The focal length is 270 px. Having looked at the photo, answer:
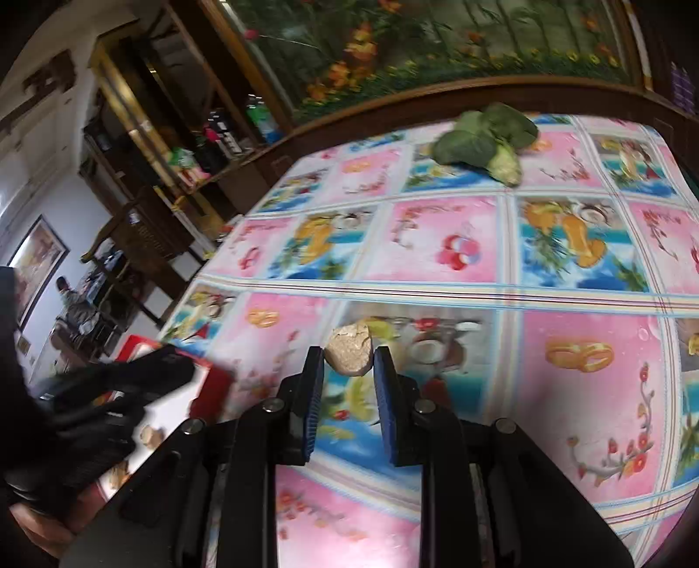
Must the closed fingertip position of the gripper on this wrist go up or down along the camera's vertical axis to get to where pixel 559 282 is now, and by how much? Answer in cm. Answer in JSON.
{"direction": "up", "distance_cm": 4.1}

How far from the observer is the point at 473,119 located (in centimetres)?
25.2

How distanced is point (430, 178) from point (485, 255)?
6.42 inches

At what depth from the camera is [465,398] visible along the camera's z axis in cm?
14.1

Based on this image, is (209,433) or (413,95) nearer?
(209,433)

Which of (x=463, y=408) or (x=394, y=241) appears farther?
(x=394, y=241)

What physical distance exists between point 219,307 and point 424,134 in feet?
1.352

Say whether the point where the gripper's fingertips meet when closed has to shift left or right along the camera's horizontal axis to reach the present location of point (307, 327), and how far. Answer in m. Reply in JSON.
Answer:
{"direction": "left", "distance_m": 0.036}

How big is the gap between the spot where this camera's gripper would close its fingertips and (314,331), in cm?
10.6

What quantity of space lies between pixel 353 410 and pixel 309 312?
108 mm

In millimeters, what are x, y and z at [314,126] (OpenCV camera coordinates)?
(-158, -787, 1132)

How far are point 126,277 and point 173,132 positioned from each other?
267.6 centimetres

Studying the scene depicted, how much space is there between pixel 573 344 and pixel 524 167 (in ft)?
0.780

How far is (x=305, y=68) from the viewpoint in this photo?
970mm

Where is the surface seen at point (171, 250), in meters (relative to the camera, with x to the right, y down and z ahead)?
(-2.512, -0.538, 3.241)

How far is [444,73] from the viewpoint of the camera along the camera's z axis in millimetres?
789

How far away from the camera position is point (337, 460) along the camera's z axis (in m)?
0.148

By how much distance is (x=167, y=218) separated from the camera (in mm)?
2879

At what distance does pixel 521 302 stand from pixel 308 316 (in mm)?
181

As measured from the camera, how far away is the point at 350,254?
0.281m

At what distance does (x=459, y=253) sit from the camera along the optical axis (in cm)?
21.7

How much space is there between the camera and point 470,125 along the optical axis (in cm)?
25.5

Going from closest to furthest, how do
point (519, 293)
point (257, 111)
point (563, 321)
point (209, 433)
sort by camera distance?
point (209, 433) → point (563, 321) → point (519, 293) → point (257, 111)

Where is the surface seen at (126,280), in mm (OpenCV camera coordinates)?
(-3283, -110, 3004)

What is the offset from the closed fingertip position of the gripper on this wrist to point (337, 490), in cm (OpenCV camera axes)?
(-0.7, 9.0, 0.4)

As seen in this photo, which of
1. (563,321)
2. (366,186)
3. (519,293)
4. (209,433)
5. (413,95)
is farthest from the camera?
(413,95)
